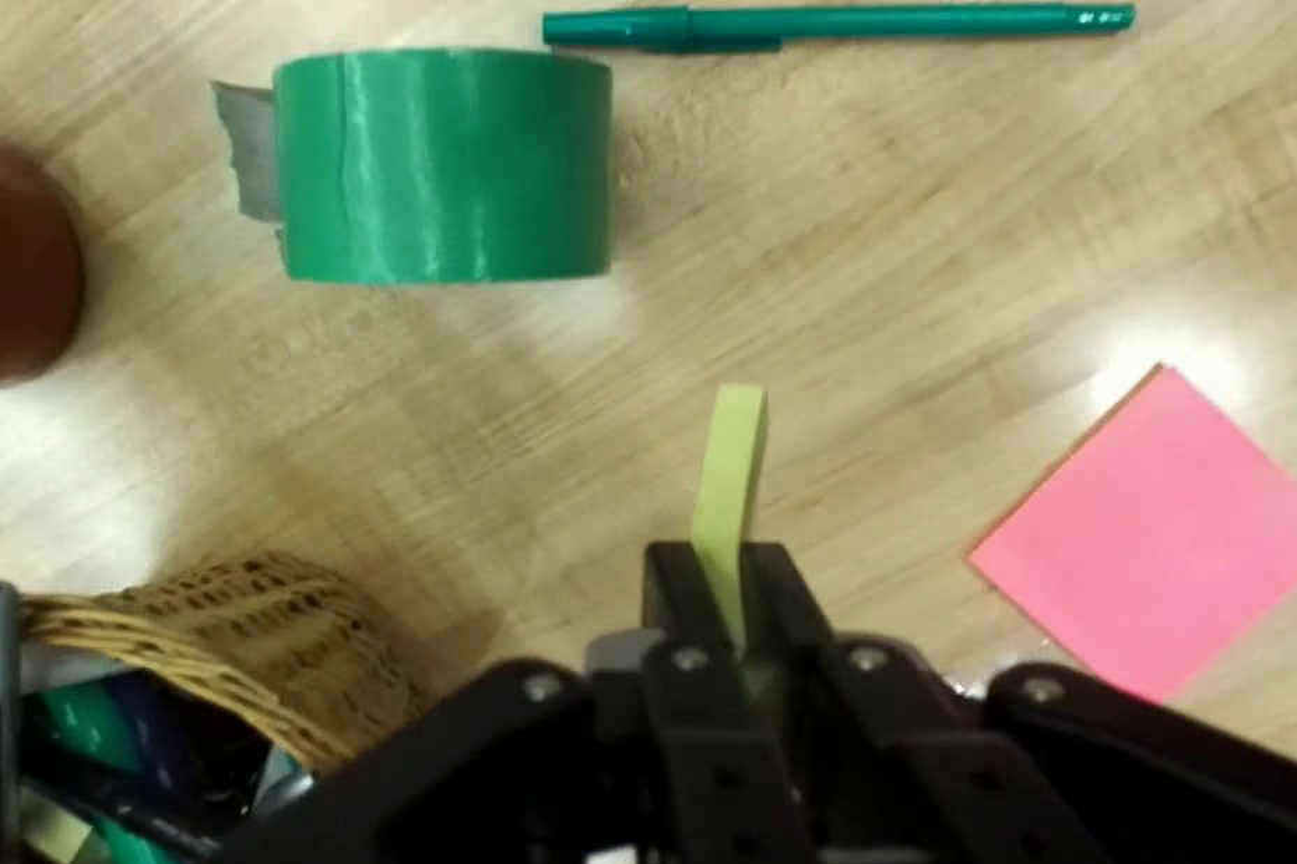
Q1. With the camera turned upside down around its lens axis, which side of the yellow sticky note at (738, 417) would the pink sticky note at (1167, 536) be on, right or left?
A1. Left

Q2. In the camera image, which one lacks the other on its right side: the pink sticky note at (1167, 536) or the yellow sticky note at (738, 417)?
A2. The pink sticky note

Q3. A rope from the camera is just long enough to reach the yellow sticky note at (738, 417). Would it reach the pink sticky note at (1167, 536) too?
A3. No

